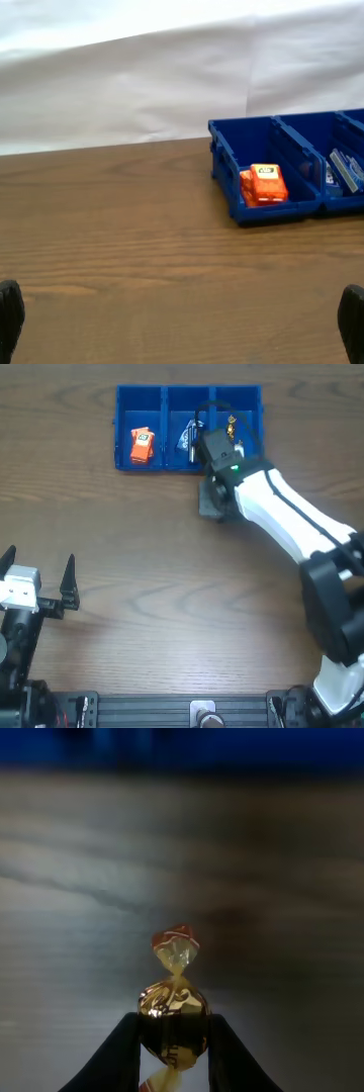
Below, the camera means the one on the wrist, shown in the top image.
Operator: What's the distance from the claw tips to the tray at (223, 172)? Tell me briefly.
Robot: It measures 34.0 centimetres.
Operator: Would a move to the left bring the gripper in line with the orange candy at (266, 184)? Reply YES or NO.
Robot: NO
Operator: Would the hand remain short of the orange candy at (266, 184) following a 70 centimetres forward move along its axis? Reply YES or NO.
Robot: NO
